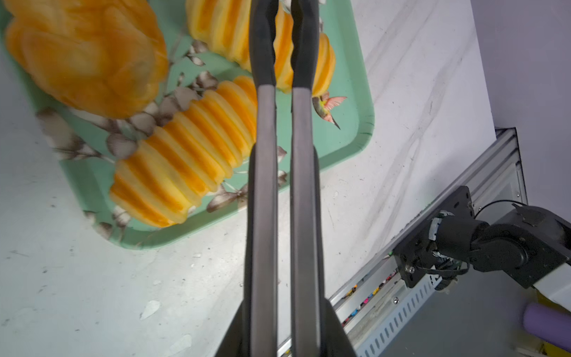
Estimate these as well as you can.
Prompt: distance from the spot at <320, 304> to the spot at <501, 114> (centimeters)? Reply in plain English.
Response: Around 66.7 cm, point to point.

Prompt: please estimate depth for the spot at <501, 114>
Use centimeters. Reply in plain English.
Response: Roughly 51.6 cm.

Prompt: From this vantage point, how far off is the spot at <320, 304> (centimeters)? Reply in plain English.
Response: Its depth is about 6.7 cm.

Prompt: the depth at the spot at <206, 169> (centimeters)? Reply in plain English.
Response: The spot at <206, 169> sits about 19.1 cm away.

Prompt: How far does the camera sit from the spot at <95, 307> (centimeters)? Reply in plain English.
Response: Approximately 19.9 cm.

